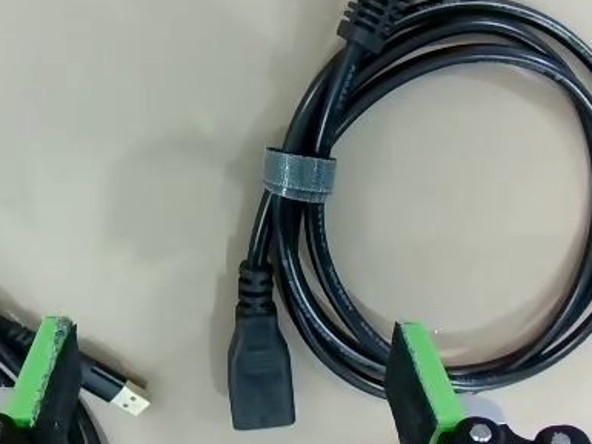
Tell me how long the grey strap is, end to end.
0.021 m
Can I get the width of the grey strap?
0.013 m
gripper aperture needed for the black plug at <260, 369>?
0.019 m
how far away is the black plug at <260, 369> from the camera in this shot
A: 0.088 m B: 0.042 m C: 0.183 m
C
